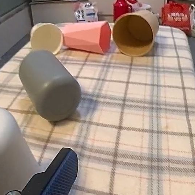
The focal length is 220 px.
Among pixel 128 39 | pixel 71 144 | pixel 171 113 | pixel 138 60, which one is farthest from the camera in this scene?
pixel 128 39

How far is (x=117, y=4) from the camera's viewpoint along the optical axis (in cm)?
157.2

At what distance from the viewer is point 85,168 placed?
250 millimetres

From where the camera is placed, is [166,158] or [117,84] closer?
[166,158]

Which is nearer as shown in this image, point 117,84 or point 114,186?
point 114,186

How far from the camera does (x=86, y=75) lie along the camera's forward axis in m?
0.404

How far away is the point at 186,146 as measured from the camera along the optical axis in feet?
0.835

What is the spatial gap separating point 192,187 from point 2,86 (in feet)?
1.176

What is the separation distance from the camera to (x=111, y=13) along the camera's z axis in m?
1.927

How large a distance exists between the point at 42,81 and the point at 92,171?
0.424ft

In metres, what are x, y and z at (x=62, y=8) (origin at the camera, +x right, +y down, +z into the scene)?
(-0.352, -0.797, 1.915)

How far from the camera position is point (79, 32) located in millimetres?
449

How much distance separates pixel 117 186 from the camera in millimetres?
227

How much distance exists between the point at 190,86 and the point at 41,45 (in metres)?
0.311

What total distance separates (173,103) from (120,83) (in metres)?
0.098

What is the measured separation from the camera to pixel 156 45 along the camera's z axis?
1.578ft

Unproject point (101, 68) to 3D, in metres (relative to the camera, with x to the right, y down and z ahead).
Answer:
(0.006, -0.053, 0.418)

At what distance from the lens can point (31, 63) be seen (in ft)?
1.056

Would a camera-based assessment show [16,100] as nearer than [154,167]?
No

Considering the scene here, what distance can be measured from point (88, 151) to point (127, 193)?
74 millimetres

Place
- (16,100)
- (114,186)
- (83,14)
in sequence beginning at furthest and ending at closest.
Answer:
(83,14)
(16,100)
(114,186)

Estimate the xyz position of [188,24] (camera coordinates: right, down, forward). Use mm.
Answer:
(728, -608, 1654)

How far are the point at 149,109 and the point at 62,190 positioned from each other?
23.9 centimetres
